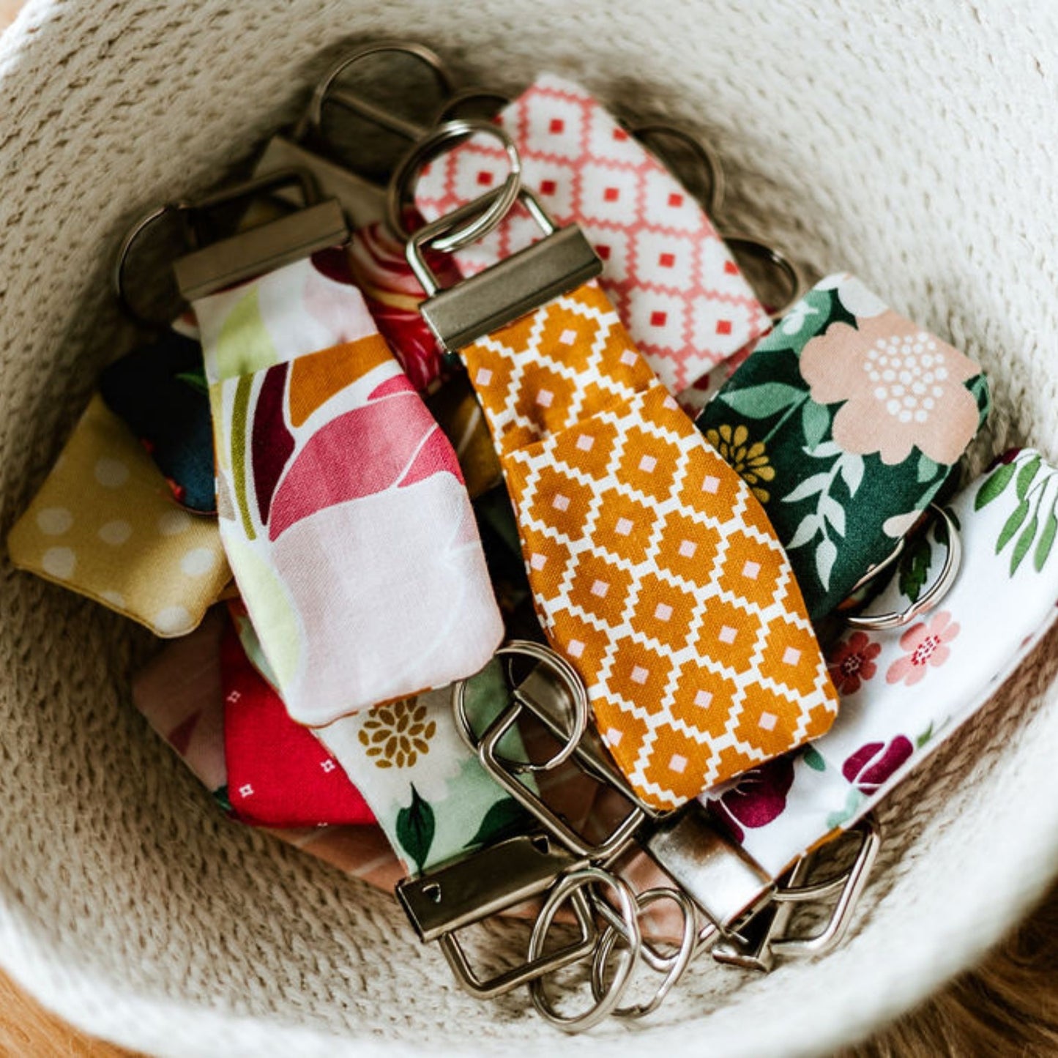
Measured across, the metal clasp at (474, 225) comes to three centimetres.
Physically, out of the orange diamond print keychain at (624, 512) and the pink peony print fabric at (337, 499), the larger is the orange diamond print keychain.
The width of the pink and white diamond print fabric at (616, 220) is four centimetres.
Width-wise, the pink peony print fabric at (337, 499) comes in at five centimetres.
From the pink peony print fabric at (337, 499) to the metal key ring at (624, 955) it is ten centimetres.
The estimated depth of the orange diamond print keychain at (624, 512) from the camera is thirty centimetres.
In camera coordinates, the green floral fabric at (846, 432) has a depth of thirty centimetres.
